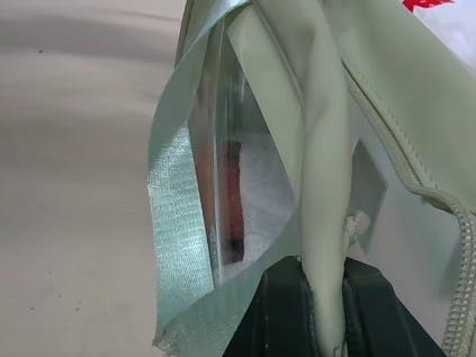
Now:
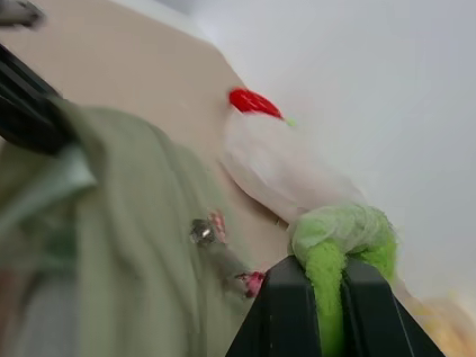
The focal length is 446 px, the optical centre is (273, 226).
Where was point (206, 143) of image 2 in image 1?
hidden
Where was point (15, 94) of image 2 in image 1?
moved
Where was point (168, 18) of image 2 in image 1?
out of view
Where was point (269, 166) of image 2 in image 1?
[464, 43]
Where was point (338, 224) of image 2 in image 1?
moved
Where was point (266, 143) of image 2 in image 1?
[456, 22]
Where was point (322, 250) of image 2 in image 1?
moved
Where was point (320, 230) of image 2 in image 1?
moved
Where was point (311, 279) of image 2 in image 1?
on the gripper
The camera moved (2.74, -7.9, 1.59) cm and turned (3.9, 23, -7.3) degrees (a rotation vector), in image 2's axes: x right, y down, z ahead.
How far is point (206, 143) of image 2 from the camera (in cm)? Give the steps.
Match in image 1: hidden, so can't triangulate
Depth by eye: about 58.6 cm
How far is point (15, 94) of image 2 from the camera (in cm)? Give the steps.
Match in image 1: it moved, so can't triangulate
Depth by eye: about 17.6 cm
